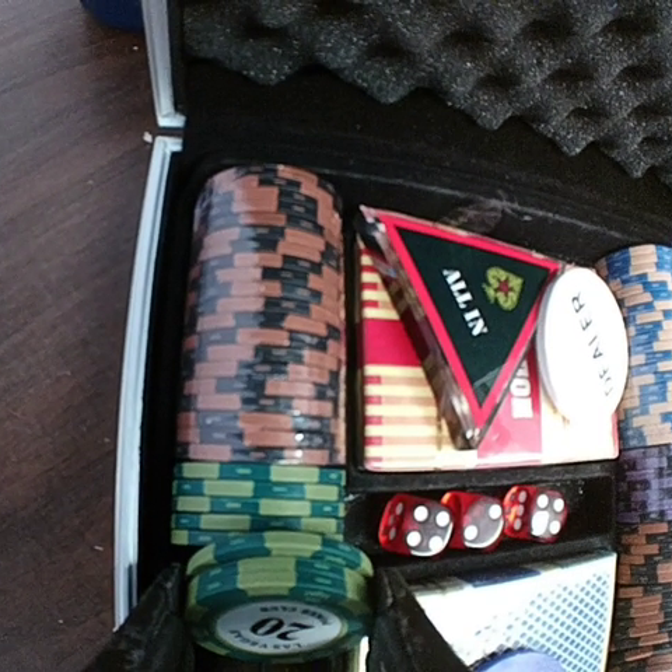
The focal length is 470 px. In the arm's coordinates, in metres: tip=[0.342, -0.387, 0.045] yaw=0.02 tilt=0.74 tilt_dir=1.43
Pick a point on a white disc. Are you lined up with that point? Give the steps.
White disc: pixel (580, 335)
Where the gripper would land if lowered vertically: (278, 594)
Error right in the picture: about 0.088 m
Error up in the picture: about 0.062 m
Picture right, in the arm's axes = (cos(yaw), sin(yaw)) = (cos(0.02), sin(0.02)) = (1.000, 0.020)
Picture up, in the arm's axes = (-sin(yaw), cos(yaw)) = (-0.020, 1.000)
Move = error right * picture right + error up * picture up = 0.088 * (1.000, 0.020) + 0.062 * (-0.020, 1.000) = (0.087, 0.064) m
Goal = tip + move = (0.342, -0.387) + (0.087, 0.064) = (0.429, -0.323) m
Length of the move = sqrt(0.087^2 + 0.064^2) = 0.108 m
Lined up (within 0.02 m)? 0.108 >= 0.02, so no
